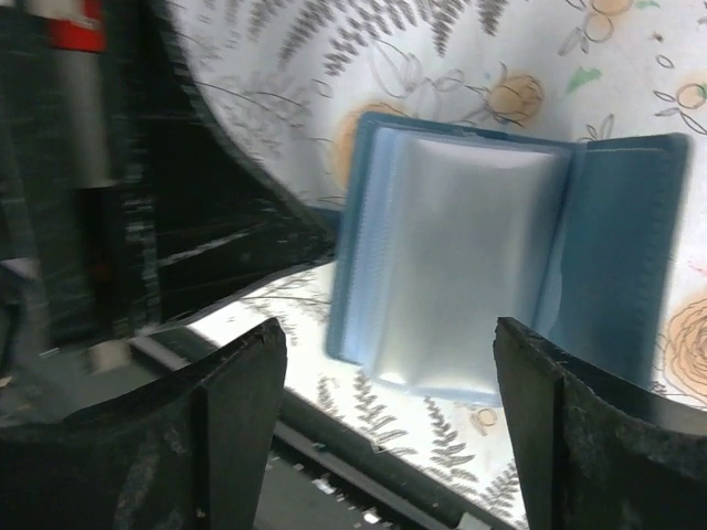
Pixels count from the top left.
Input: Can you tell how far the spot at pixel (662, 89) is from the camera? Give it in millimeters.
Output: It's about 154 millimeters away.
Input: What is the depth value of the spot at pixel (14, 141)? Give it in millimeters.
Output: Maybe 95 millimeters.
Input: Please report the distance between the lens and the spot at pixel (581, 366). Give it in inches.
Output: Approximately 3.9 inches.
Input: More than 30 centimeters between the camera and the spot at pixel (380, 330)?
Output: No.
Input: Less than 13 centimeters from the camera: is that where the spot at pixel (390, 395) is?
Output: No.
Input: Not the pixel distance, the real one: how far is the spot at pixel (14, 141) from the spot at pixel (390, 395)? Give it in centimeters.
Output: Roughly 15.9 centimeters in a straight line.
